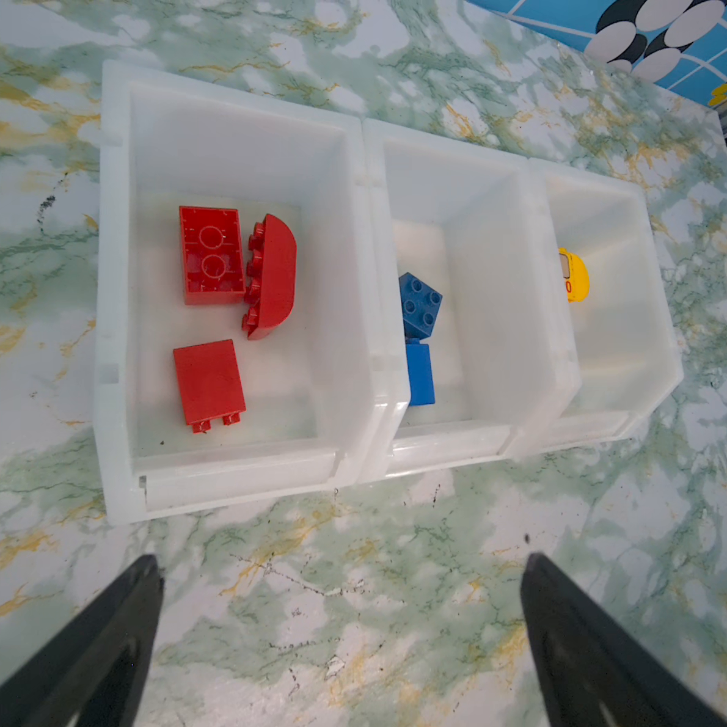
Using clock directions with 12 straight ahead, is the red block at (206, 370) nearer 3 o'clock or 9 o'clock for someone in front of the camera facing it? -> 3 o'clock
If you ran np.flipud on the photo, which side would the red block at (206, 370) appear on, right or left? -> left
